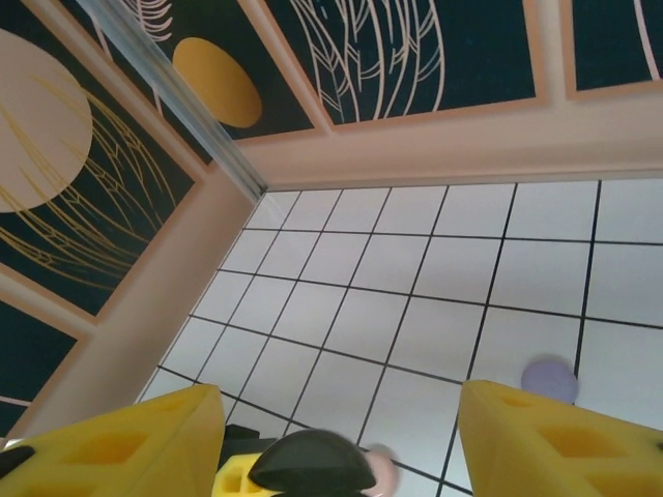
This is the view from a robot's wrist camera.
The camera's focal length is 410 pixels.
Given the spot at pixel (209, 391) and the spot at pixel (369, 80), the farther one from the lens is the spot at pixel (369, 80).
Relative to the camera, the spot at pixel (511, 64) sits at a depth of 18.8 in.
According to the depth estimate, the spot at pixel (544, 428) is 2.7 in from the camera.
